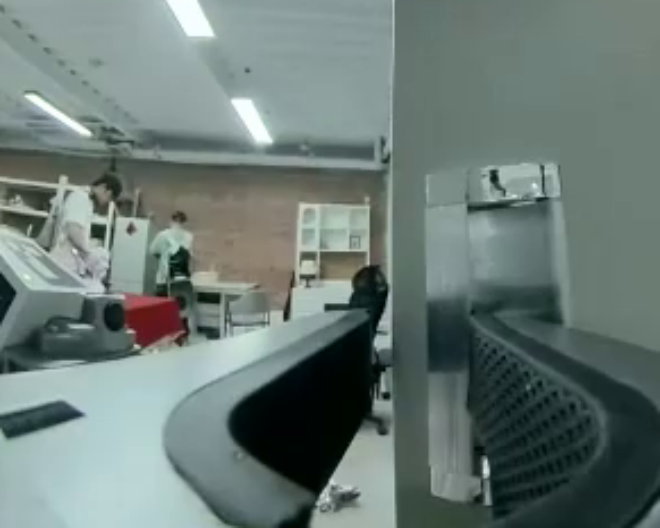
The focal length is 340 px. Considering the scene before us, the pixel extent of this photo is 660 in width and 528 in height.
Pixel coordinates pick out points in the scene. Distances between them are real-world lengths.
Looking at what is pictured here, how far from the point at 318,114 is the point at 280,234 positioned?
1.73 meters

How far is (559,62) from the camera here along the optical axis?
83 millimetres

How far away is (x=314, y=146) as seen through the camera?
455.8 centimetres

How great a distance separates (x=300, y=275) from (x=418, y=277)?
472.5 centimetres

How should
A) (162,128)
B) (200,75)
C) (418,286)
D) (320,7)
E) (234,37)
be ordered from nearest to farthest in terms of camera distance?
(418,286), (320,7), (234,37), (200,75), (162,128)

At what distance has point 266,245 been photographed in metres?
4.85

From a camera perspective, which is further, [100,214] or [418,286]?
[100,214]

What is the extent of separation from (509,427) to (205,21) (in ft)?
7.69

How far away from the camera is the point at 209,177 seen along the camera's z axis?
483.2 cm

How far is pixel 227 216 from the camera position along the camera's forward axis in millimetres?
4866

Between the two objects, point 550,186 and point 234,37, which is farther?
point 234,37

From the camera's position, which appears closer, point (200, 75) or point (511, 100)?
point (511, 100)

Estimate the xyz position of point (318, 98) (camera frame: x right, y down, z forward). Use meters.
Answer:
(-0.182, -1.743, 3.444)

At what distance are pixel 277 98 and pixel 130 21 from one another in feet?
5.58

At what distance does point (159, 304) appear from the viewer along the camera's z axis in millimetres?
2610

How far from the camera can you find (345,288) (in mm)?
4584

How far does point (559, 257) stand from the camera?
91 mm

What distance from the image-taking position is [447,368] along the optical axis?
115mm

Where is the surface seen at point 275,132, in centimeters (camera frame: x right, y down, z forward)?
(-80.6, -175.4, 457.7)

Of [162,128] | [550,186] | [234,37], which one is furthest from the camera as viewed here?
[162,128]

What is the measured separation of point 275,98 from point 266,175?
4.495ft

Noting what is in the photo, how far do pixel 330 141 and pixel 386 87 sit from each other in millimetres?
1626

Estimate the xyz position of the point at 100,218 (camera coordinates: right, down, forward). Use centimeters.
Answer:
(-299.8, -40.9, 433.9)
